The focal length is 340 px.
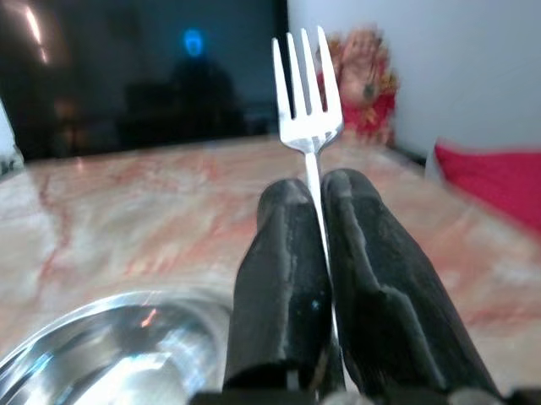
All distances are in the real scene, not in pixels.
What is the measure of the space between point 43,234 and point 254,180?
35.2 cm

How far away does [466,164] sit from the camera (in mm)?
862

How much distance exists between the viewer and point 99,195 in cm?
64.8

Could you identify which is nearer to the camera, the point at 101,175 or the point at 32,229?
the point at 32,229

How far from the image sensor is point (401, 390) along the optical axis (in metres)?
0.063

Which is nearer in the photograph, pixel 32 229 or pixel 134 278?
pixel 134 278

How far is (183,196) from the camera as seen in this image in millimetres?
605

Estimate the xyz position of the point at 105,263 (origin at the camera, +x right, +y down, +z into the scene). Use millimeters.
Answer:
(-201, 77, 411)

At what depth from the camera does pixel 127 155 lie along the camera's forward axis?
94.2 centimetres

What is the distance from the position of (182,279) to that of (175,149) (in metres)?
0.660

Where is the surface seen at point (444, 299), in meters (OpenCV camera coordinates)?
(0.035, 0.020, 0.069)

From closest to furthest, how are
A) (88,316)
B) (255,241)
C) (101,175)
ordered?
(255,241)
(88,316)
(101,175)

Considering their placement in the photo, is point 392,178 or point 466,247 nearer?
point 466,247

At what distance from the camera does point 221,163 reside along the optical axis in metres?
0.801

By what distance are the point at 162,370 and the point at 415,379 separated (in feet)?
0.675

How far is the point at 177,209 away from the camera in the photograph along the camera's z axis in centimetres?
54.9

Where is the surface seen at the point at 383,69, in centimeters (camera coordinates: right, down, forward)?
(44.2, -51.6, 135.5)

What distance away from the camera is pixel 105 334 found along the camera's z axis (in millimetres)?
226

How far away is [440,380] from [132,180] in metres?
0.752

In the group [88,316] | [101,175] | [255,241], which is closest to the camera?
[255,241]

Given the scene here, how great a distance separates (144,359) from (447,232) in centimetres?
36.2

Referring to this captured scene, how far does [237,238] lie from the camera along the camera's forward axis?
1.458 feet

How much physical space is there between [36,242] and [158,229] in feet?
0.560
